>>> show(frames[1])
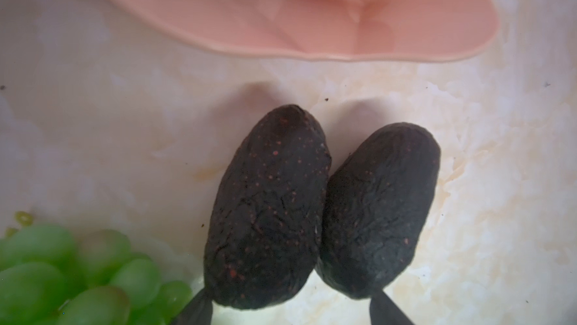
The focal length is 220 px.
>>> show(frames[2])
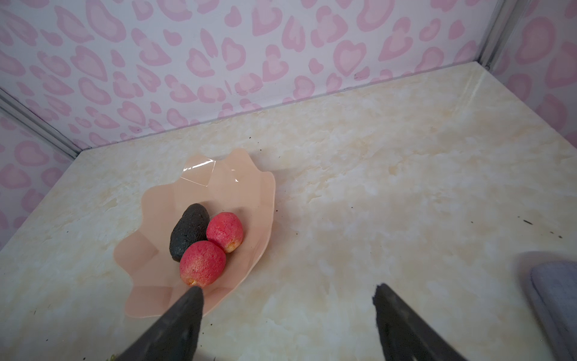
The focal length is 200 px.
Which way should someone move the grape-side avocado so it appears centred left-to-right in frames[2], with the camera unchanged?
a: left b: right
b
